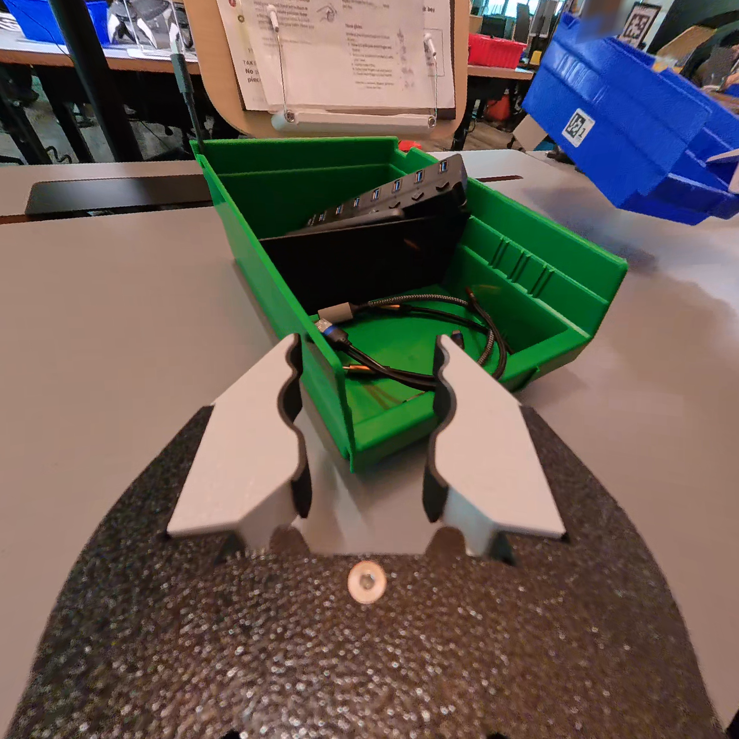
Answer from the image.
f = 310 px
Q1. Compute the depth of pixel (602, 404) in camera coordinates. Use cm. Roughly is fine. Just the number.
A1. 26

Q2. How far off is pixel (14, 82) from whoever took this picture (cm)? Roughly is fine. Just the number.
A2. 237

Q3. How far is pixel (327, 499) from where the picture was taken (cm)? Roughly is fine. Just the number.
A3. 18

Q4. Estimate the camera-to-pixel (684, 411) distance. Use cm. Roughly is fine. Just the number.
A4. 26

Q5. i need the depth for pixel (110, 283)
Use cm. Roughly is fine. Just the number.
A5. 29

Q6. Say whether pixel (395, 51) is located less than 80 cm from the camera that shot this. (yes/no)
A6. yes

